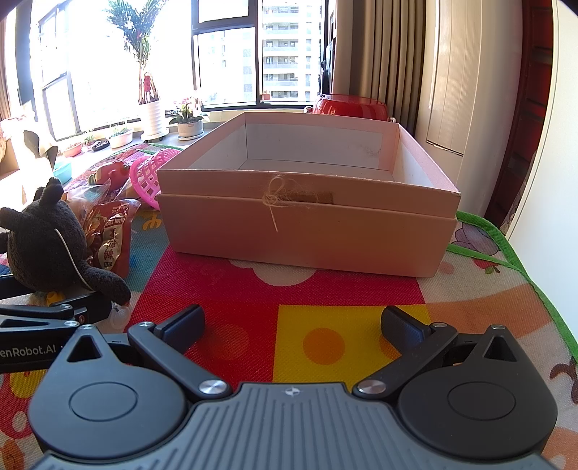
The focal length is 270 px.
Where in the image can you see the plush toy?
(43, 242)

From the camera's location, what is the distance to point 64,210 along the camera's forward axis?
0.434ft

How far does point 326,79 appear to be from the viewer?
4.259 ft

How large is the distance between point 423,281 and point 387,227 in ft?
0.21

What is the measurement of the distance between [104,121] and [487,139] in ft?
12.49

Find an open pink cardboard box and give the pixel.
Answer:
(307, 231)

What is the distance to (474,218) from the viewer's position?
0.817ft

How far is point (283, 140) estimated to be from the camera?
1.087 feet

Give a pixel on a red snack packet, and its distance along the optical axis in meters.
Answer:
(112,242), 0.169 meters

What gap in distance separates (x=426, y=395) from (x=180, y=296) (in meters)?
0.17

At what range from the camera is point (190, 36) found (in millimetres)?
2017

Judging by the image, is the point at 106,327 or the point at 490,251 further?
the point at 490,251

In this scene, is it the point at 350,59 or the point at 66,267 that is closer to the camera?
the point at 66,267

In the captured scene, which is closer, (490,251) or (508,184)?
(490,251)

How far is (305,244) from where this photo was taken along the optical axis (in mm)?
184

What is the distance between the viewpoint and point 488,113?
0.58 meters

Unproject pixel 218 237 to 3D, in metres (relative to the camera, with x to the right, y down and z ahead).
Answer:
(-0.054, -0.005, 0.189)

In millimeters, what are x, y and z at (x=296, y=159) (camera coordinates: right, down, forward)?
(3, -114, 347)

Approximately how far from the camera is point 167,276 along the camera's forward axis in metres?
0.19

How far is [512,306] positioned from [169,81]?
3.17 meters
